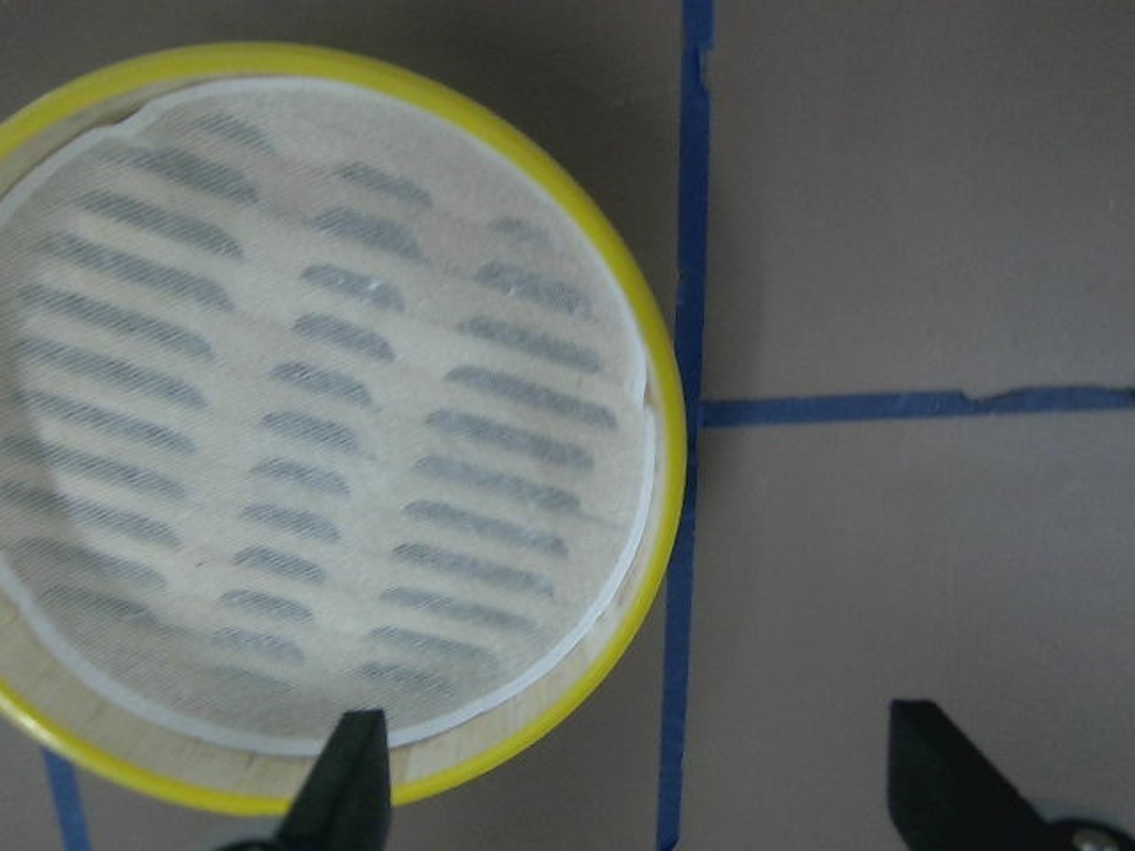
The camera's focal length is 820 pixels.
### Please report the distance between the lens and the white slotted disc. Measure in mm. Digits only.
245

